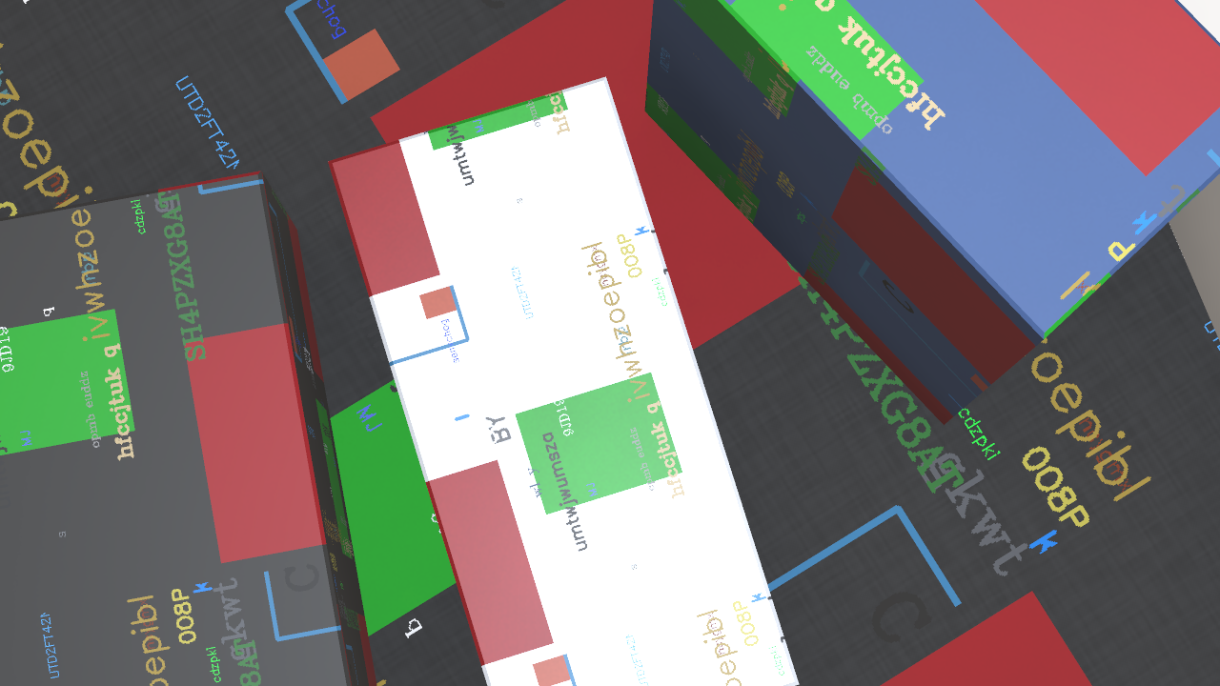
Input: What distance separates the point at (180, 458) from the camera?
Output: 23.7 inches
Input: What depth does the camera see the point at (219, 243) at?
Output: 24.0 inches
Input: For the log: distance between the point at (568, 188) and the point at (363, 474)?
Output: 4.1 inches
